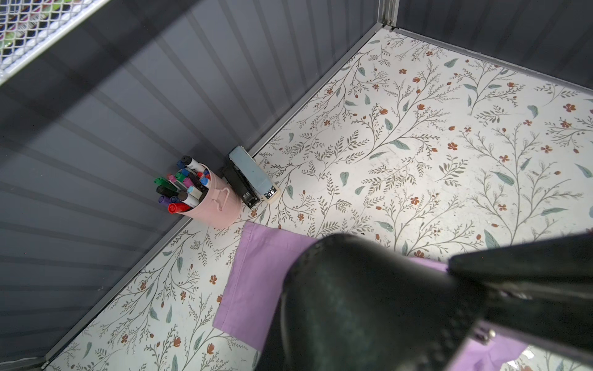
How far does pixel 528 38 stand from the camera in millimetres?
432

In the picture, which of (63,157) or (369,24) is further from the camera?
(369,24)

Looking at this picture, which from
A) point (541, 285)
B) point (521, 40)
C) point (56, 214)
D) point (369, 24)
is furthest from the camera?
point (369, 24)

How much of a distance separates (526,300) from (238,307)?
41.3 cm

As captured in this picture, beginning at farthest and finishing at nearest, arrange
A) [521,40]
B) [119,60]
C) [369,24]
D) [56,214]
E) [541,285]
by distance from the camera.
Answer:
[369,24]
[521,40]
[56,214]
[119,60]
[541,285]

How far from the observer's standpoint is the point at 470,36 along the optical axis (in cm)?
50.0

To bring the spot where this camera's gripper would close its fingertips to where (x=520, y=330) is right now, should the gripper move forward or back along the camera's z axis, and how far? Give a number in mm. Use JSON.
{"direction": "back", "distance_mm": 45}

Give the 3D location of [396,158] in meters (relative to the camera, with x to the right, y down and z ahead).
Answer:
(0.201, -0.050, 0.418)

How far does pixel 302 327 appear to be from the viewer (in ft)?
0.174

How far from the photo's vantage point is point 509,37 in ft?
1.483

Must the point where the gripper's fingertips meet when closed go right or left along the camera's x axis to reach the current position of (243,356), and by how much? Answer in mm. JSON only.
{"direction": "left", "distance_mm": 89}

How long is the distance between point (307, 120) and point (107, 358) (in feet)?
2.062

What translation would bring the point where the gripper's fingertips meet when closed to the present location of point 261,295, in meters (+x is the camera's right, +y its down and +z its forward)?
(-0.065, 0.138, 0.285)

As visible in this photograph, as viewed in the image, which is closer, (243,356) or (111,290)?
(243,356)

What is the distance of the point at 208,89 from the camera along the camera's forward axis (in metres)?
0.392

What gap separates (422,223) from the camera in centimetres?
36.2

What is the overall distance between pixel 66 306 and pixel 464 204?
811 millimetres

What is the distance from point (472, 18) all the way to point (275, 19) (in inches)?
17.85

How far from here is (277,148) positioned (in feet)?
1.649

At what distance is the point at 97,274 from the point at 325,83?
678 mm

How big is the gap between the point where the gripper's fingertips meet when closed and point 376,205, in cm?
33.6

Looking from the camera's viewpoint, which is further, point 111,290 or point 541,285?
point 111,290

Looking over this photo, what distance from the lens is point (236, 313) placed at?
1.249ft

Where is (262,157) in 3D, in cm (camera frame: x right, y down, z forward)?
(-8.2, -6.2, 50.5)

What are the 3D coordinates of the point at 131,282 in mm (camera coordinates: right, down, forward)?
(-377, 208, 474)

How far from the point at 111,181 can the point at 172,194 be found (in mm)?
117

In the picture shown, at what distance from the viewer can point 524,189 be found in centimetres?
34.3
